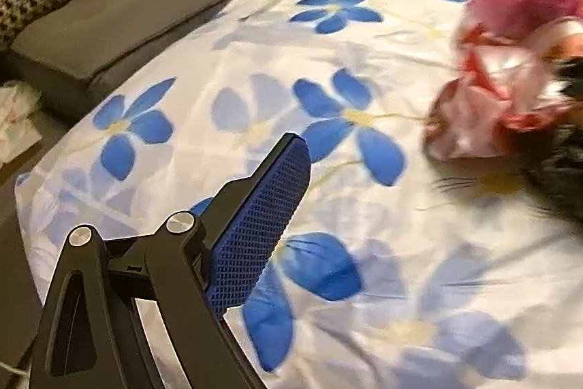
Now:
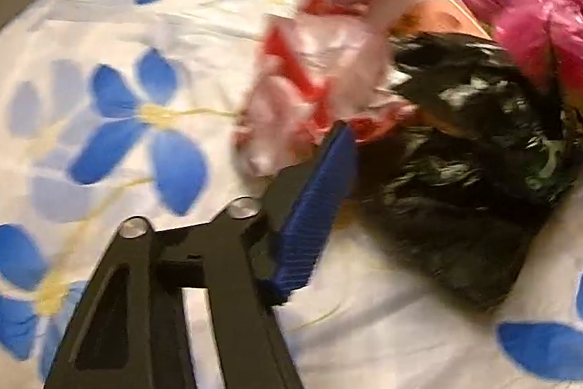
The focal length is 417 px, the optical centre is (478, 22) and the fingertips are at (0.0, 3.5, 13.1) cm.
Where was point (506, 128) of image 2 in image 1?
out of view
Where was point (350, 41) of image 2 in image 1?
[523, 63]
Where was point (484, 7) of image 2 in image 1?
out of view
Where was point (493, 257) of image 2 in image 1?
out of view
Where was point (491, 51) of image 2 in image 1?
out of view
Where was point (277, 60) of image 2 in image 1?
[472, 75]
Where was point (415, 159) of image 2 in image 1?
[562, 146]
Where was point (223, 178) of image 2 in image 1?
[416, 162]
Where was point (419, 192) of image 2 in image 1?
[568, 165]
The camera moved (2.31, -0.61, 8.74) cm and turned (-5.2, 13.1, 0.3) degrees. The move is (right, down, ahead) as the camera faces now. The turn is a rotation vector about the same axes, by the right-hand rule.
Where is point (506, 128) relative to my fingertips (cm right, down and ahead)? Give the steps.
In image 1: out of view, so can't triangulate
Depth by eye ≈ 12.4 cm
Right of the camera = (x − centre x) × depth / focal length = (506 − 478) × 12.4 / 417 = 0.8 cm
Down from the camera = (y − centre y) × depth / focal length = (128 − 22) × 12.4 / 417 = 3.2 cm
From the fingertips = (right, down, depth) − fingertips = (0.8, 3.2, 12.4) − (0.0, 3.5, 13.1) = (0.8, -0.3, -0.7) cm
Between the fingers? yes
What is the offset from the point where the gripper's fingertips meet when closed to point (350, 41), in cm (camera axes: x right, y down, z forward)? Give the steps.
In image 1: (523, 63)
Lens distortion: small
Without the rotation = (523, 63) rotated by (5.2, -13.1, -0.3) degrees = (427, 25)
Shift in x = 427 − 350 = 77 px
Pixels from centre = 427 − 478 = -51 px
Depth = (focal length × move right − pixels from centre × move ahead) / shift = (417 × 2.31 − (-51) × 8.74) / 77 = (963.27 − (-445.74)) / 77 = 1409.01 / 77 = 18.3 cm
Right of the camera ≈ -5.8 cm
Down from the camera ≈ 0.9 cm
From the fingertips = (right, down, depth) − fingertips = (-5.8, 0.9, 18.3) − (0.0, 3.5, 13.1) = (-5.8, -2.6, 5.2) cm
Between the fingers? no
